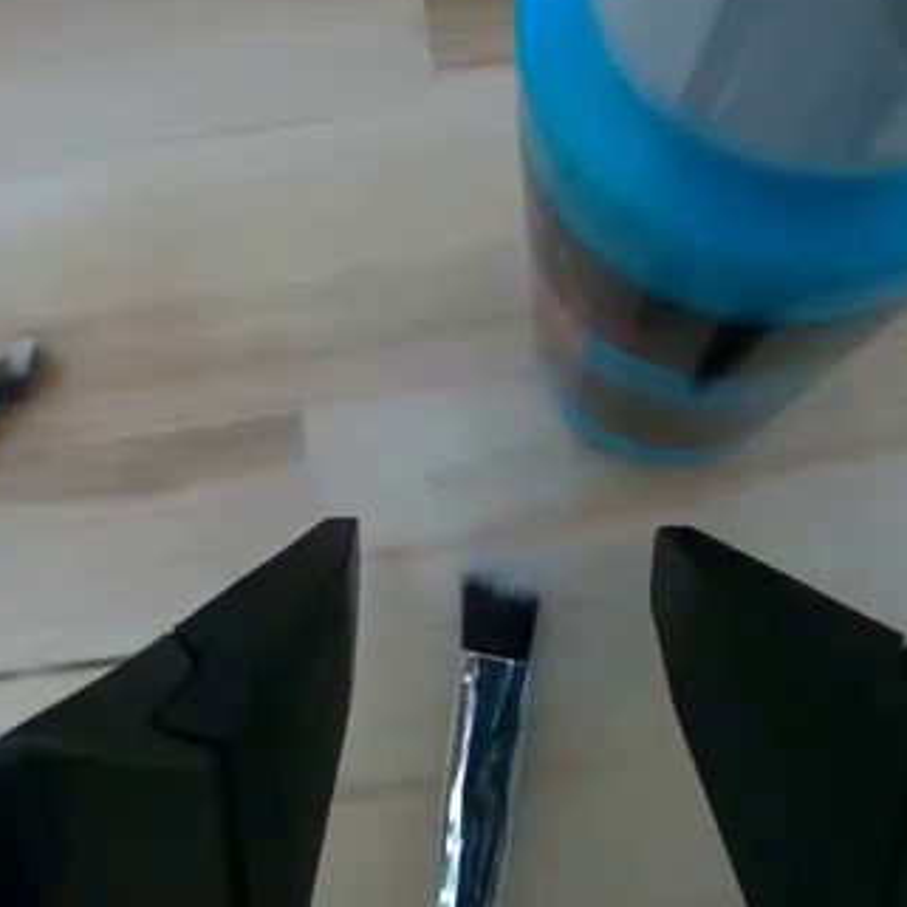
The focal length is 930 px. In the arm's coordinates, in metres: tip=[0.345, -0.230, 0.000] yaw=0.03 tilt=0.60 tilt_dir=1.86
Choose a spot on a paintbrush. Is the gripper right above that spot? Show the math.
Paintbrush: pixel (490, 710)
Where the gripper would land: (522, 566)
Gap right in the image ~ -0.005 m
Gap up in the image ~ -0.018 m
Image right, in the arm's axes = (cos(yaw), sin(yaw)) = (cos(0.03), sin(0.03)) = (1.000, 0.030)
Image up, in the arm's axes = (-sin(yaw), cos(yaw)) = (-0.030, 1.000)
Move = gap right * image right + gap up * image up = -0.005 * (1.000, 0.030) + (-0.018) * (-0.030, 1.000) = (-0.004, -0.018) m
New position = tip + move = (0.345, -0.230) + (-0.004, -0.018) = (0.341, -0.248) m
Distance to move = sqrt((-0.004)**2 + (-0.018)**2) = 0.018 m
Lined up (within 0.02 m)? 0.018 < 0.02, so yes
